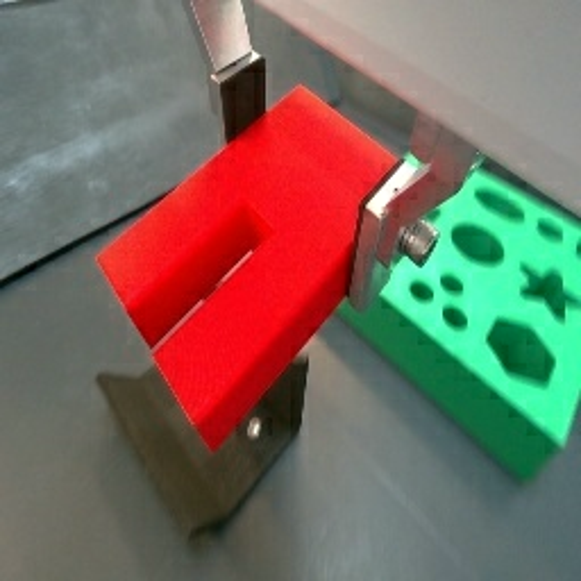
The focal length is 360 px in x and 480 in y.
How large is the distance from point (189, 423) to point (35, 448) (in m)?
0.118

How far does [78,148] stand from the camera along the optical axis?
1.314 ft

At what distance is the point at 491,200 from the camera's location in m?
0.416

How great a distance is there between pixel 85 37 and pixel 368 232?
457 mm

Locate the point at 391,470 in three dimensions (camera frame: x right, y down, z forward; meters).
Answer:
(0.084, 0.106, 0.275)

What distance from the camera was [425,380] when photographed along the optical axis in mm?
307

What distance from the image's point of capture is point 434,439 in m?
0.291

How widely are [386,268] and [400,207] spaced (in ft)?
0.072

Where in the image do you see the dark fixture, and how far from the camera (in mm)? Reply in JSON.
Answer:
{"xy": [205, 466], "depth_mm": 262}

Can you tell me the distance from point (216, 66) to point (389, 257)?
8.8 cm

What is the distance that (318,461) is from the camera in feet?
0.907

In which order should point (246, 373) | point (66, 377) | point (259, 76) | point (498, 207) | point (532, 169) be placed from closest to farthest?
point (532, 169) → point (246, 373) → point (259, 76) → point (66, 377) → point (498, 207)

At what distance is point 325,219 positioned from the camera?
0.430ft

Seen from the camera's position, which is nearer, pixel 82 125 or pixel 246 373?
pixel 246 373

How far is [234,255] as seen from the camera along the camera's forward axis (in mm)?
149

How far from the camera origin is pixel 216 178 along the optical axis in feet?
0.473

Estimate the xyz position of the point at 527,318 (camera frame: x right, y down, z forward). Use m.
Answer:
(0.209, 0.018, 0.300)

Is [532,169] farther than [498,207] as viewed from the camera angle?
No
